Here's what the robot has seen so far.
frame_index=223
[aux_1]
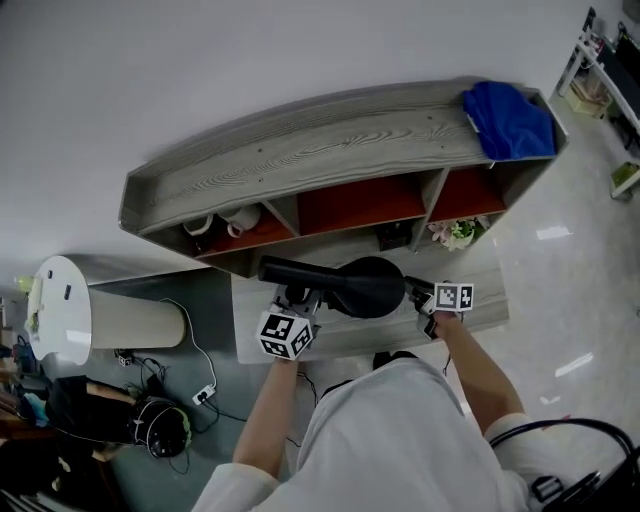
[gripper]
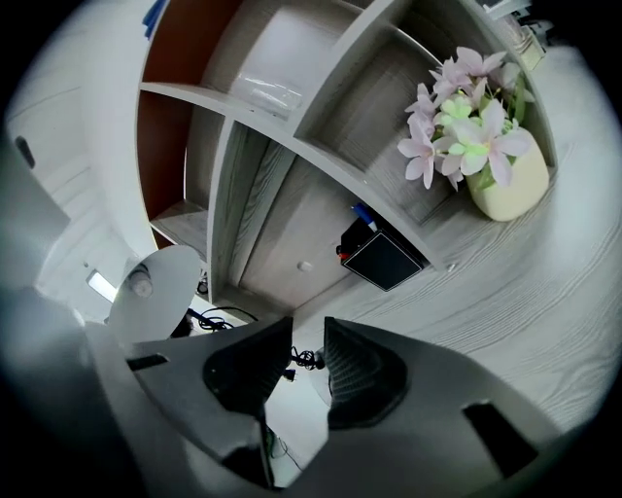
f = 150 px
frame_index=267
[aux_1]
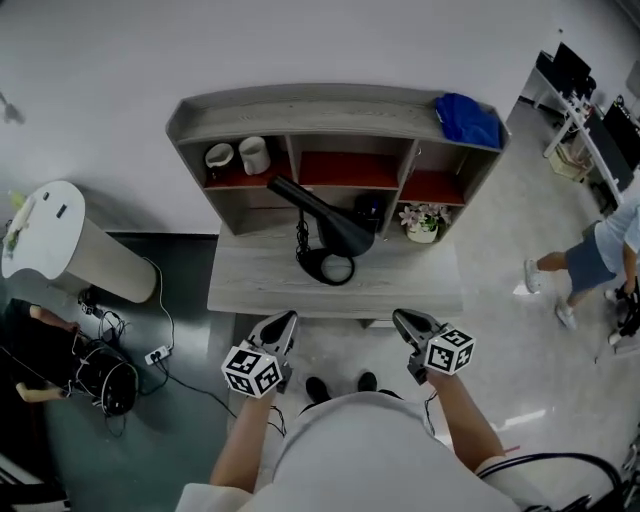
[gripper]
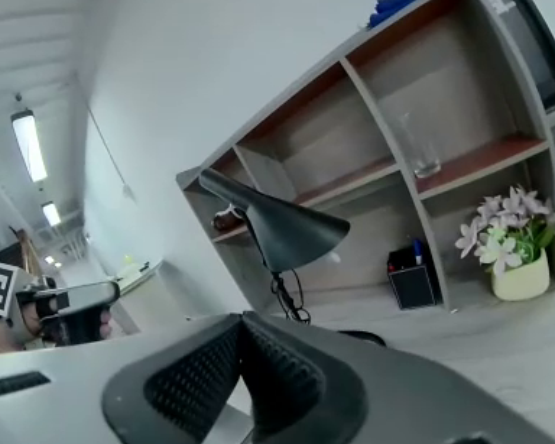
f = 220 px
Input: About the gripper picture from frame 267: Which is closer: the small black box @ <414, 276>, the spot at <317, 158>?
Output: small black box @ <414, 276>
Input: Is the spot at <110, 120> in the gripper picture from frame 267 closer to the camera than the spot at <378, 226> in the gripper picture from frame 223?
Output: no
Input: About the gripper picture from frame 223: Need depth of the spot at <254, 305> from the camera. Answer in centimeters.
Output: 60.9
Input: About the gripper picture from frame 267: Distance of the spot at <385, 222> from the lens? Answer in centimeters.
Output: 56.1
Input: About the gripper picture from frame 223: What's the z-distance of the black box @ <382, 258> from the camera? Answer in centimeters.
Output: 21.7
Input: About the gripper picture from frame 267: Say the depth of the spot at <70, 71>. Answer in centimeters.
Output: 127.3
